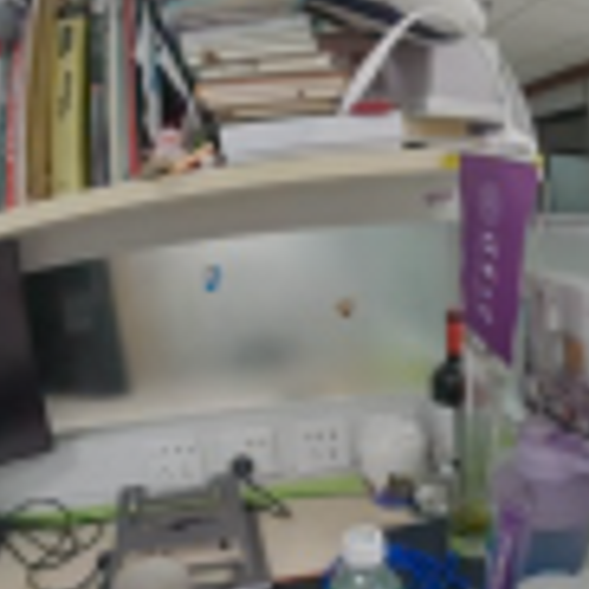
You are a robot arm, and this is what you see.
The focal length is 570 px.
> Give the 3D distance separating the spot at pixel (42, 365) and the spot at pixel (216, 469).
~15.3 in
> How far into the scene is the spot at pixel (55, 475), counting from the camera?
~36.9 in
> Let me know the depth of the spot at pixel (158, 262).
~39.7 in
